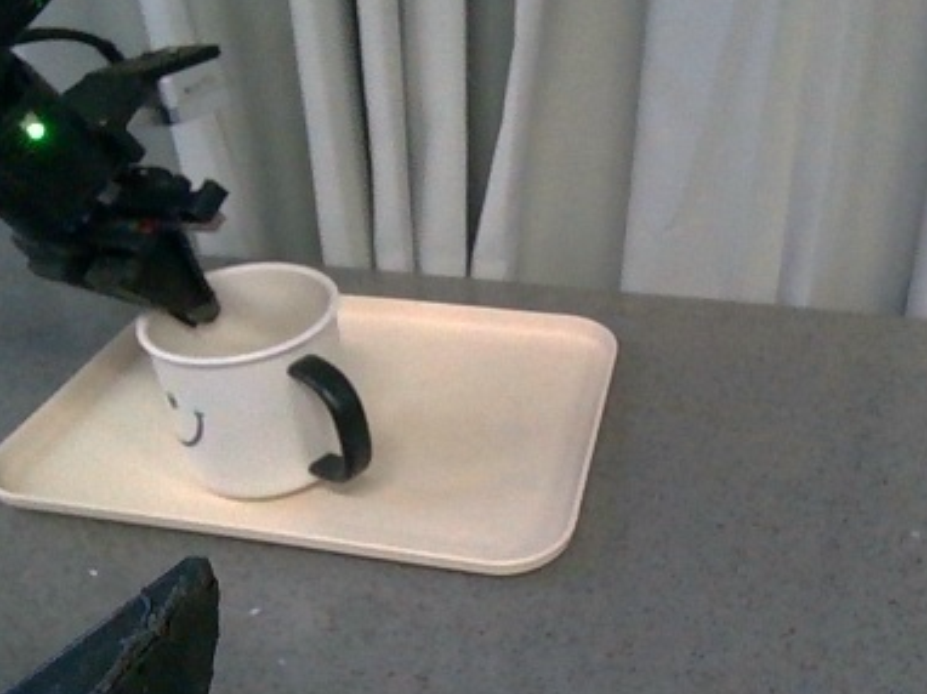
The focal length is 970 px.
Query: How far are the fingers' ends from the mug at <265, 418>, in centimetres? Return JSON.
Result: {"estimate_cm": 36.5}
